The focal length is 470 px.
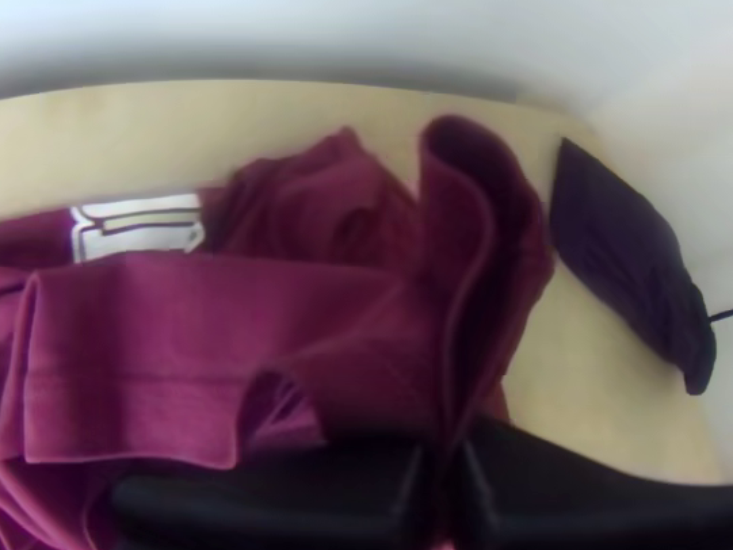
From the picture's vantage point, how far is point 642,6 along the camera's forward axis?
1.579 ft

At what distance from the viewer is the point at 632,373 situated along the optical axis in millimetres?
429

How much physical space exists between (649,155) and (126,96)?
1327 millimetres

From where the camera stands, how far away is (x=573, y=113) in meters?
0.771

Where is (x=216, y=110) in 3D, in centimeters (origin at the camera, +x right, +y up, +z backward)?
(-10.3, 10.9, -28.8)

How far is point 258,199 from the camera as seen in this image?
0.852 feet

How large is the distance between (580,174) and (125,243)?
43.5 cm

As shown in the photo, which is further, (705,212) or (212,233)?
(705,212)

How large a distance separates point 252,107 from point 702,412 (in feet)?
2.131

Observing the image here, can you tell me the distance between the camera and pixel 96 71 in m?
0.349

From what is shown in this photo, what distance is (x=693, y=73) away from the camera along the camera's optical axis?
2.277 ft

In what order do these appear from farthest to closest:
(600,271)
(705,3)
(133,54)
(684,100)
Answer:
(684,100) > (705,3) > (600,271) > (133,54)

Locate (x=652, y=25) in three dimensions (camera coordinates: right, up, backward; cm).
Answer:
(40.8, 38.6, -52.9)

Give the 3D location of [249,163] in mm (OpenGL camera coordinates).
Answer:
(-76, 71, -288)

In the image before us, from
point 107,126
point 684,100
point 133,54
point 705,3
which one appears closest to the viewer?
point 107,126

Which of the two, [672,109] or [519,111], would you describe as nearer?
[519,111]

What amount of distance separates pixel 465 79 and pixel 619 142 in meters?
0.632

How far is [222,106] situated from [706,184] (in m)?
1.785

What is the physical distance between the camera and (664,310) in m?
0.426

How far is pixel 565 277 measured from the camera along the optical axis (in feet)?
1.372

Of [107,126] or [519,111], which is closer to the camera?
[107,126]

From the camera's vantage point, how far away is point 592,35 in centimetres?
54.2

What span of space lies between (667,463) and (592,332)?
0.198 meters
